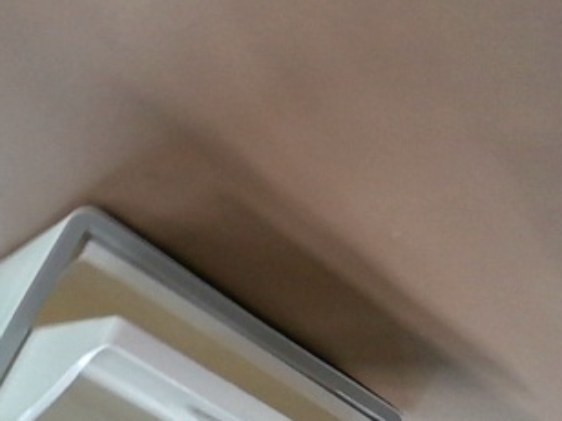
- the spot at (440,4) depth (from camera) (m): 0.194
- the spot at (453,79) depth (from camera) (m): 0.215
- the spot at (559,409) depth (from camera) (m): 0.387
- the spot at (236,50) depth (from camera) (m): 0.242
- the spot at (555,155) depth (from camera) (m): 0.225
- the spot at (179,33) depth (from camera) (m): 0.247
- the spot at (57,259) distance from viewpoint (m): 0.394
- Euclidean the spot at (57,259)–the spot at (559,409) (m): 0.282
